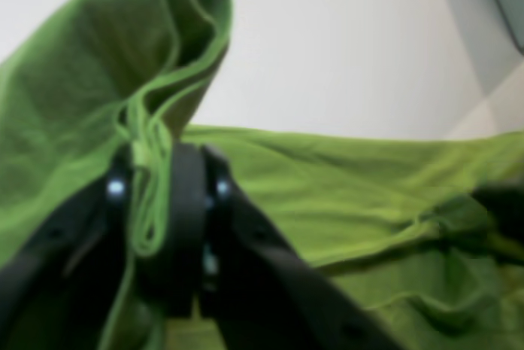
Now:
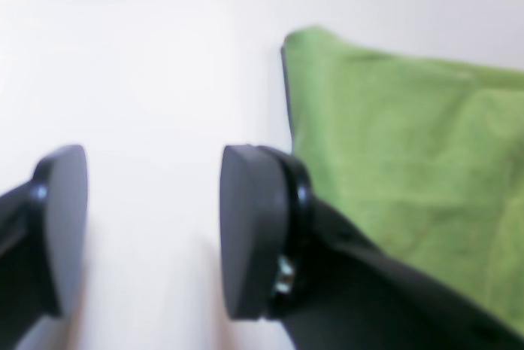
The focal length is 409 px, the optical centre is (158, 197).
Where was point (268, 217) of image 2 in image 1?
moved
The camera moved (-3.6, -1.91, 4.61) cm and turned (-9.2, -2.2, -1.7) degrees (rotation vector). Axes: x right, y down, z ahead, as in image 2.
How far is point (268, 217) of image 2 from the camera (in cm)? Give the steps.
Same point in image 1: it moved, so can't triangulate
Estimated depth ~ 8.5 cm
